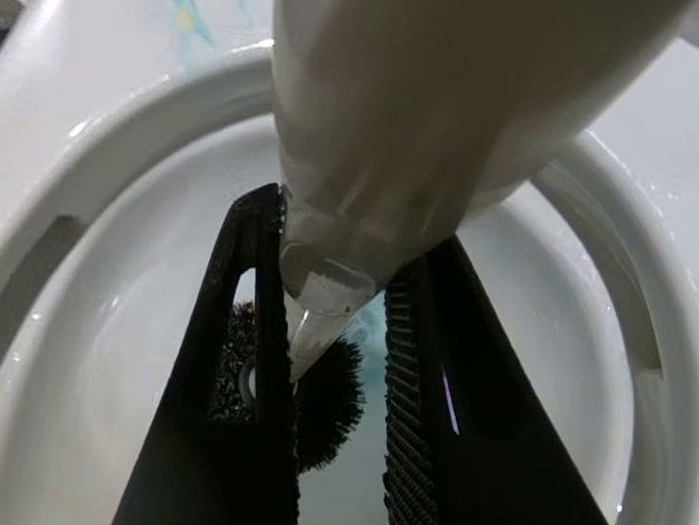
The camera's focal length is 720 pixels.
Q: distance from camera to point (x=62, y=270)? Tell me briefly.
A: Looks like 33.7cm.
Q: Which is nearer to us in this shot, point (x=491, y=503) or point (x=172, y=284)? Tell me briefly.
A: Point (x=491, y=503), I think.
Q: What's the distance from my viewpoint to point (x=605, y=255)? Tell me briefly.
A: 32.7cm, roughly.
Q: What's the depth to point (x=60, y=310)? Tell me briefly.
A: Approximately 34.4cm.
Q: Where along the depth axis is point (x=619, y=231), counting from the camera? Tell me briefly.
A: It's about 30.0cm away.
Q: distance camera point (x=260, y=12)
Tell me briefly.
A: I'd say 28.8cm.
